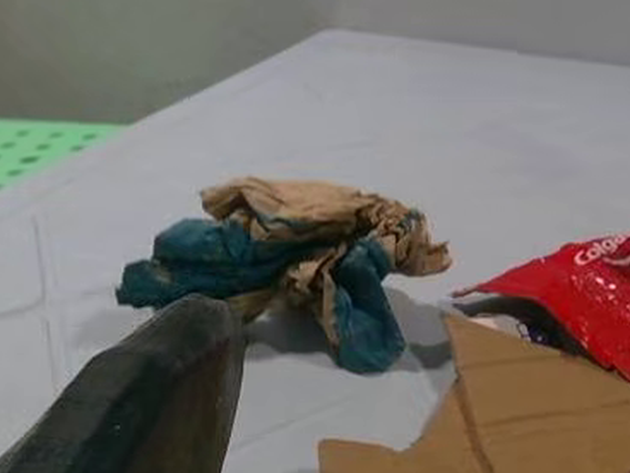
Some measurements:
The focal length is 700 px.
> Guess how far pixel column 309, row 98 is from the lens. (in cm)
60 cm
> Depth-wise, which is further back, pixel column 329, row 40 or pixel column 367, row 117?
pixel column 329, row 40
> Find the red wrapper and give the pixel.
column 629, row 290
